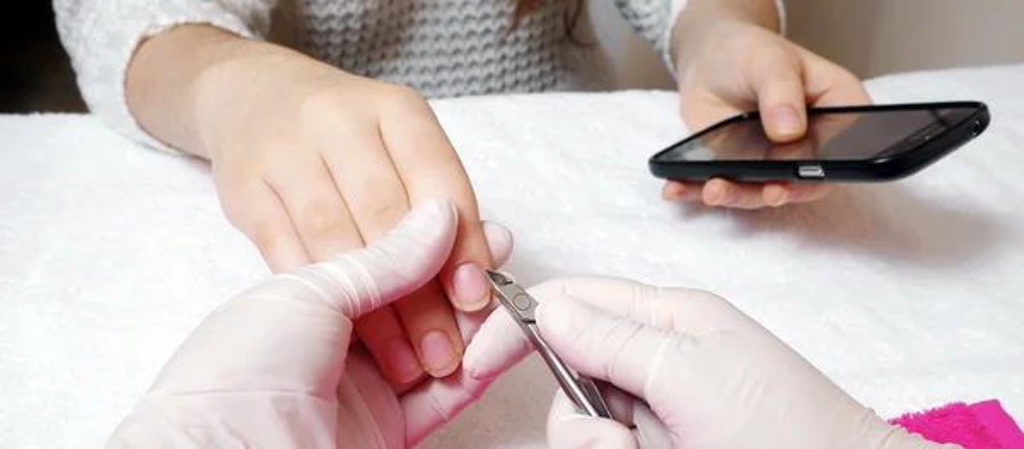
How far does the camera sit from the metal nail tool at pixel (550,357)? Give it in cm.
roughly 31 centimetres

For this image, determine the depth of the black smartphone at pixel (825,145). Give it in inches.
roughly 16 inches

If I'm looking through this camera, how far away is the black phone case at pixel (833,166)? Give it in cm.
roughly 37 centimetres

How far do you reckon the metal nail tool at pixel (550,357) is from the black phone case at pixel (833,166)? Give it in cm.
roughly 12 centimetres

